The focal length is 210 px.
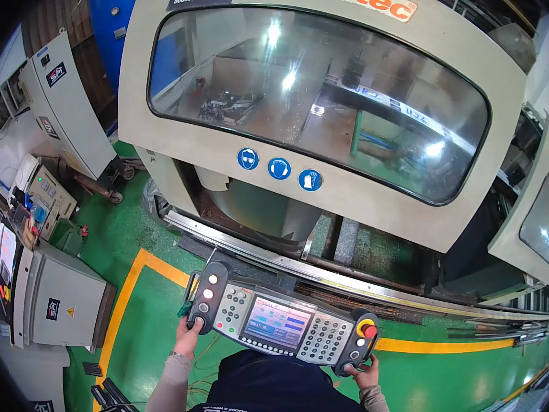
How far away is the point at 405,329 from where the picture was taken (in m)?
1.30

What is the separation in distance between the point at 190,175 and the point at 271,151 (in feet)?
2.72

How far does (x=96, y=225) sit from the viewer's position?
1.69 metres

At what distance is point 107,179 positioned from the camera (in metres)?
1.51

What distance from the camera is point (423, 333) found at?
4.235 ft

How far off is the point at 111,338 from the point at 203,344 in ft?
3.35

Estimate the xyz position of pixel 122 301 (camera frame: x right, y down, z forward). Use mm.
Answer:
(-1324, 811, 1332)

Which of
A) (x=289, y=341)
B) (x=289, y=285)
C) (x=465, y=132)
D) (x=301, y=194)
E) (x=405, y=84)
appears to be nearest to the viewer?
(x=301, y=194)

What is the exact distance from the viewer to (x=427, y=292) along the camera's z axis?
99.1 cm

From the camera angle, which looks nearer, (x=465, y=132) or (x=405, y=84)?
(x=465, y=132)

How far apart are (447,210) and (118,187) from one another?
2.38m

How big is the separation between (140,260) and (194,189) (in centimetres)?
95.9

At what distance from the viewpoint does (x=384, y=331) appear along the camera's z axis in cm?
129.3

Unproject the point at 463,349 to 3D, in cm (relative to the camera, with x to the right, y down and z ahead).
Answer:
(187.4, 146.7, 107.5)

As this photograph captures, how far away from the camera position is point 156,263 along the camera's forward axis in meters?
1.50

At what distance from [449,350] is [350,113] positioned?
2219 millimetres

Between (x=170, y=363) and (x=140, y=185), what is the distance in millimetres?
2021

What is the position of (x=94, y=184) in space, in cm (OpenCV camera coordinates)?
(-186.2, -22.2, 157.6)

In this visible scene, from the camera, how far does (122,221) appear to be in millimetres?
1694

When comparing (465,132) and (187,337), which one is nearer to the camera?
(187,337)

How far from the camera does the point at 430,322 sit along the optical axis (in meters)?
1.33

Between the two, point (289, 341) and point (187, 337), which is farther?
point (289, 341)

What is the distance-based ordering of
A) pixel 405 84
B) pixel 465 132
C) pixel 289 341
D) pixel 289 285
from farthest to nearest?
pixel 405 84
pixel 465 132
pixel 289 285
pixel 289 341
